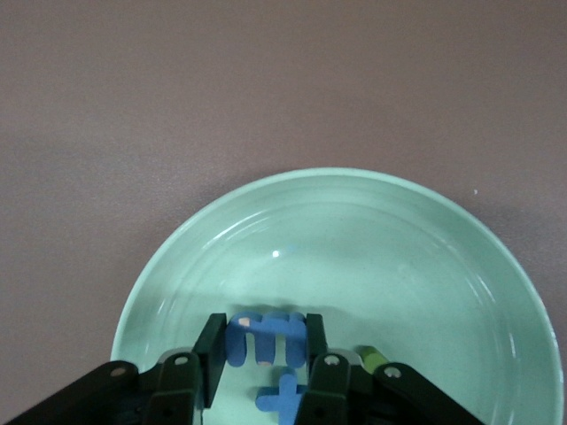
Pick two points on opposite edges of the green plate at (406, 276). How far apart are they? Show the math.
Actual span ≈ 17.3 cm
Edge pixels: (154, 255), (546, 315)
Span in the image = sqrt((546 - 154)^2 + (315 - 255)^2) = 397 px
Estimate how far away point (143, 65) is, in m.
0.179
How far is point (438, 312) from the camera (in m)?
0.170
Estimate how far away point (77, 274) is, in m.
0.180
